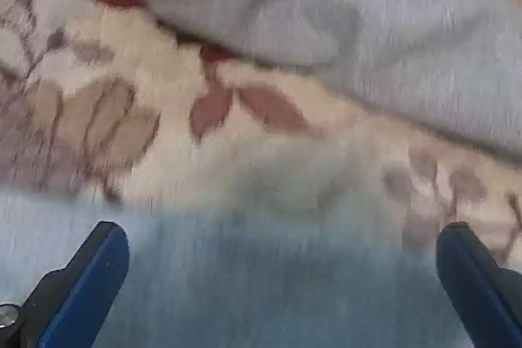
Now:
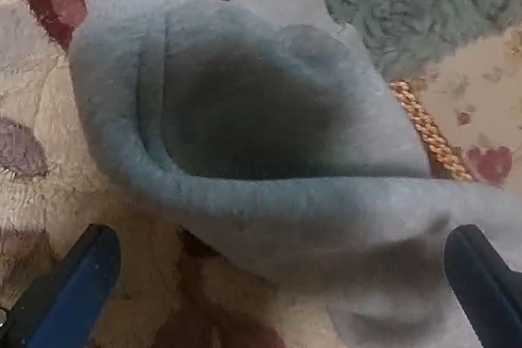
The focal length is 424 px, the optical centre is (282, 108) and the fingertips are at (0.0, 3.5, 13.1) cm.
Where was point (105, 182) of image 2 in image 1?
[147, 48]
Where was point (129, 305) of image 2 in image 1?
[175, 89]
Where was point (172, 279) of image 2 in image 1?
[199, 77]
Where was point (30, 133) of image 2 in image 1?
[99, 43]
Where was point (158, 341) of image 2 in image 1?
[197, 105]
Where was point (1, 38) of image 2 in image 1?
[67, 7]
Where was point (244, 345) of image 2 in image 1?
[255, 98]
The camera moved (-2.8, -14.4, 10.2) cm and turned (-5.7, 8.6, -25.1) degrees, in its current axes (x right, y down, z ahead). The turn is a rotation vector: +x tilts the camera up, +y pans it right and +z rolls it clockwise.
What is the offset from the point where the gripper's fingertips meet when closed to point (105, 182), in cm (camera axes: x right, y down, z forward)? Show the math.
In image 1: (147, 48)
Lens distortion: noticeable, but triangulation still works here
Corrected for the turn = (147, 48) rotated by (5.7, -8.6, 25.1) degrees = (122, -70)
Disparity in y = -70 - 182 = -252 px
Pixels from centre = -70 - 108 = -178 px
Depth = (focal length × move down - pixels from centre × move ahead) / disparity = (424 × (-14.4) - (-178) × 10.2) / (-252) = (-6105.6 - (-1815.6)) / (-252) = -4290 / (-252) = 17.0 cm
Right of the camera ≈ -7.6 cm
Down from the camera ≈ 3.2 cm
Offset = (right, down, depth) - fingertips = (-7.6, 3.2, 17.0) - (0.0, 3.5, 13.1) = (-7.6, -0.3, 3.9) cm
Between the fingers? no
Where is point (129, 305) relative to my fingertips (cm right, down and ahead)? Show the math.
In image 1: (175, 89)
Lens distortion: too large to triangulate
Depth ≈ 14.0 cm
Right of the camera ≈ -5.7 cm
Down from the camera ≈ 7.4 cm
Offset = (right, down, depth) - fingertips = (-5.7, 7.4, 14.0) - (0.0, 3.5, 13.1) = (-5.7, 3.9, 0.9) cm
Between the fingers? no
